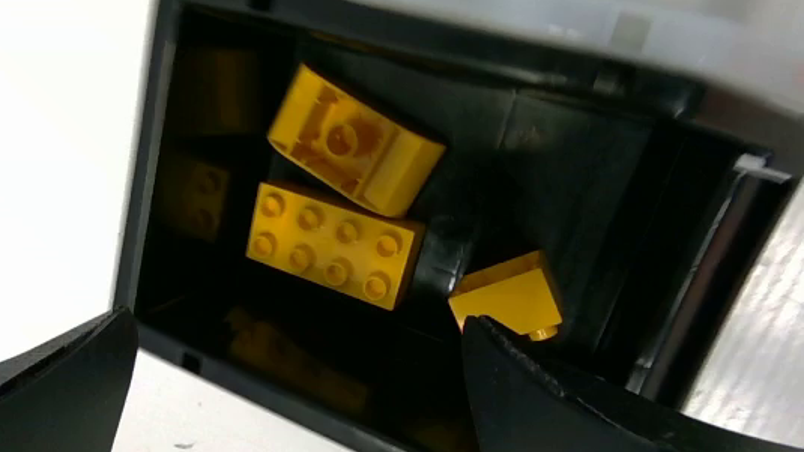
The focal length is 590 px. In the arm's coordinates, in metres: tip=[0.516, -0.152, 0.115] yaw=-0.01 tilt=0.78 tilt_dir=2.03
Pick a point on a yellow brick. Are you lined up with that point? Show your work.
Yellow brick: at (350, 251)
Spot straight below the gripper: (388, 266)
Offset right in the picture ≈ -0.014 m
Offset up in the picture ≈ 0.005 m
Picture right, in the arm's axes = (cos(yaw), sin(yaw)) = (cos(-0.01), sin(-0.01)) = (1.000, -0.010)
Picture up, in the arm's axes = (-sin(yaw), cos(yaw)) = (0.010, 1.000)
Move = offset right * picture right + offset up * picture up = -0.014 * (1.000, -0.010) + 0.005 * (0.010, 1.000) = (-0.014, 0.005) m
Target = tip + move = (0.516, -0.152) + (-0.014, 0.005) = (0.502, -0.147) m
Length of the move = sqrt((-0.014)^2 + 0.005^2) = 0.015 m
Lined up (within 0.02 m)? 0.015 < 0.02, so yes
